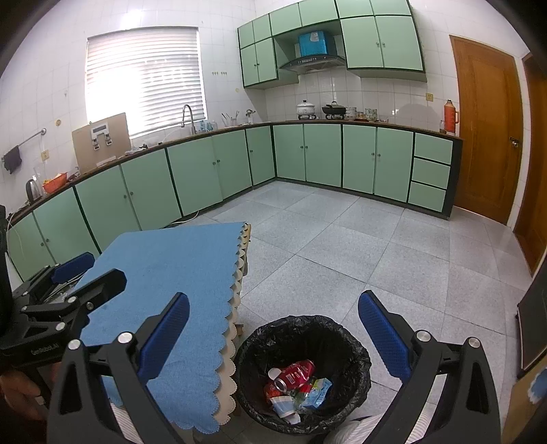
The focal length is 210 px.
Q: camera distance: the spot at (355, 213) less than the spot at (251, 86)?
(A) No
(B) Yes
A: B
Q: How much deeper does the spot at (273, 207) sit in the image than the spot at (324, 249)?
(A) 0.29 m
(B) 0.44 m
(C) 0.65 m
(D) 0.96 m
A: C
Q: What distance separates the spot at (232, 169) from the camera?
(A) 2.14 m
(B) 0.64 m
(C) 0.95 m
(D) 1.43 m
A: A
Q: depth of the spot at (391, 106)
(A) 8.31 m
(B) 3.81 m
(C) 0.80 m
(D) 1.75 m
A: D
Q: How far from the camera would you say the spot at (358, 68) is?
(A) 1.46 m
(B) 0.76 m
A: A
